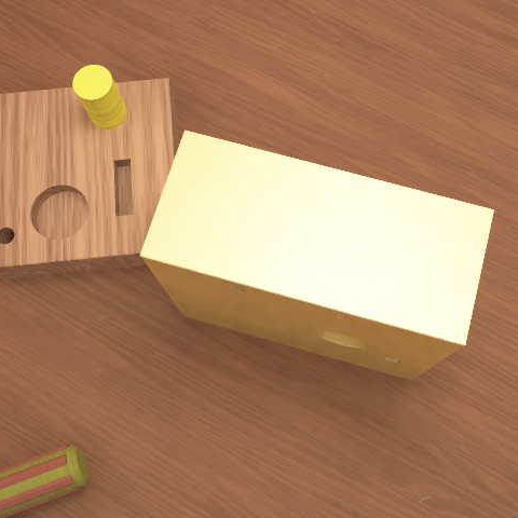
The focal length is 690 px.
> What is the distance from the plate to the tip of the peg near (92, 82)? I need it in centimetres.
4
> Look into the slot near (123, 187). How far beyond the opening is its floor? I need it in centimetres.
1
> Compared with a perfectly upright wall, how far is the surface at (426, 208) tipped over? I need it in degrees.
90
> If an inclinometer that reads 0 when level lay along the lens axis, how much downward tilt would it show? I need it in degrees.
73
